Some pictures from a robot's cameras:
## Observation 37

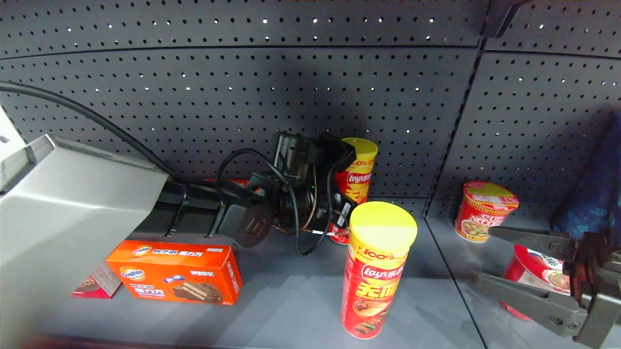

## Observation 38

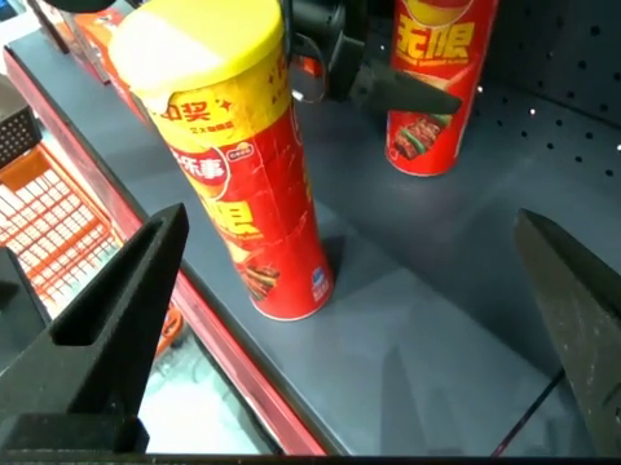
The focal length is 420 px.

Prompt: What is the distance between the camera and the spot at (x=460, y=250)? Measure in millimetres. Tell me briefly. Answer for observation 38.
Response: Around 325 mm.

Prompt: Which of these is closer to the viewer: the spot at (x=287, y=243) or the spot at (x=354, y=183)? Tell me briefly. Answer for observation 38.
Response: The spot at (x=287, y=243) is nearer.

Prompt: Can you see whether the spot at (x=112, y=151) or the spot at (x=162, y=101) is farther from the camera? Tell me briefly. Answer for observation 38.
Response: The spot at (x=112, y=151) is further away.

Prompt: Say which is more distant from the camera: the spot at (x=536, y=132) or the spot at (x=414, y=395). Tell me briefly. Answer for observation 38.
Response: It's the spot at (x=536, y=132).

